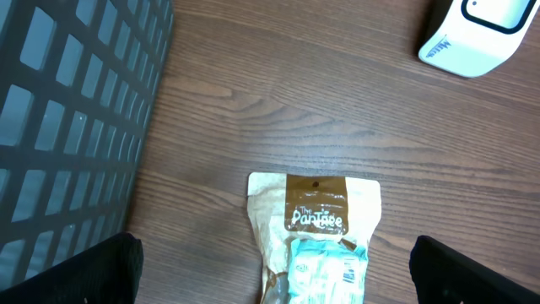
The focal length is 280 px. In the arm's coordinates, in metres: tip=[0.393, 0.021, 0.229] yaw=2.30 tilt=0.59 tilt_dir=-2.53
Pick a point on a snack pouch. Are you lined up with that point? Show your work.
Snack pouch: at (314, 214)
Where the gripper would land: (255, 207)
Gap right in the image ≈ 0.063 m
Gap up in the image ≈ -0.007 m
Image right, in the arm's axes = (cos(yaw), sin(yaw)) = (cos(2.30), sin(2.30)) = (-0.666, 0.746)
Image up, in the arm's axes = (-sin(yaw), cos(yaw)) = (-0.746, -0.666)
Move = gap right * image right + gap up * image up = 0.063 * (-0.666, 0.746) + (-0.007) * (-0.746, -0.666) = (-0.037, 0.052) m
New position = tip + move = (0.393, 0.021) + (-0.037, 0.052) = (0.356, 0.073) m
Distance to move = sqrt((-0.037)^2 + 0.052^2) = 0.064 m
Lined up (within 0.02 m)? 0.064 >= 0.02, so no
